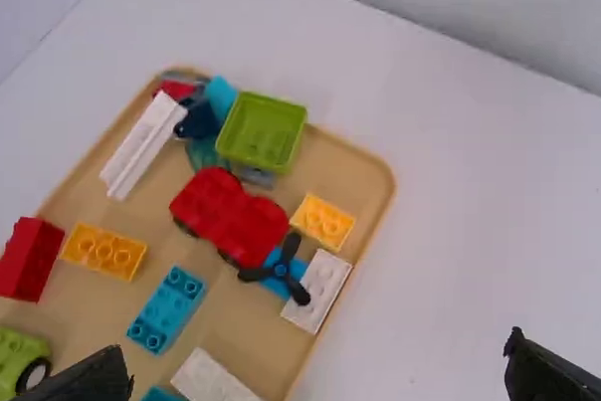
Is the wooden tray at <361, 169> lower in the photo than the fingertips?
No.
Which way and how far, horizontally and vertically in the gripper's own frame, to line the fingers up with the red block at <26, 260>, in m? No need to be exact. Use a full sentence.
To center the red block at <26, 260> on the tool axis, the gripper moves 0.23 m left and 0.09 m down.
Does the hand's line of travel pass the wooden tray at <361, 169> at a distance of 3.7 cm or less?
no
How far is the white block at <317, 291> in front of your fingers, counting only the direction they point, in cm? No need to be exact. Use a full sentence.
Counting only the direction the gripper points, the white block at <317, 291> is ahead of the jaw tips by 19 cm.
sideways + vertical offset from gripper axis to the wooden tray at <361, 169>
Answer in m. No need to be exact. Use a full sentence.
The sideways and vertical offset from the gripper's axis to the wooden tray at <361, 169> is 0.04 m right and 0.04 m down.
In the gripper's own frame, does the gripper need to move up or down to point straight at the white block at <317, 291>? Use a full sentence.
In the gripper's own frame, pointing straight at the white block at <317, 291> requires the gripper to move down.
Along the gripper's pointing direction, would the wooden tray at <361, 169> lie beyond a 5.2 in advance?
yes
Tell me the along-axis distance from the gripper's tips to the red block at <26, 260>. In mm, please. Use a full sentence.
The along-axis distance from the fingertips to the red block at <26, 260> works out to 189 mm.
